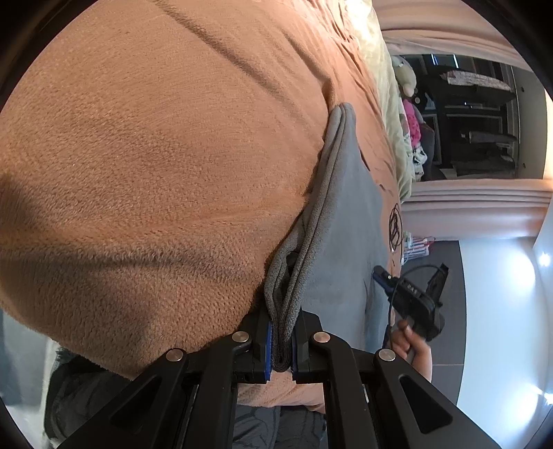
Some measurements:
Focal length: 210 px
Comparing the spot at pixel column 198, row 273 with the spot at pixel column 423, row 351, the nearer to the camera is the spot at pixel column 198, row 273.
The spot at pixel column 452, row 187 is at a depth of 127 cm.
The range from the camera to the spot at pixel column 179, row 71 is 8 cm.
Of the spot at pixel column 204, row 88 and the spot at pixel column 217, row 351, the one in front from the camera's view is the spot at pixel column 217, row 351.
The photo places the spot at pixel column 137, row 296 at a depth of 7 cm.
The distance of the spot at pixel column 137, row 296 from the spot at pixel column 198, row 273 is about 3 cm.
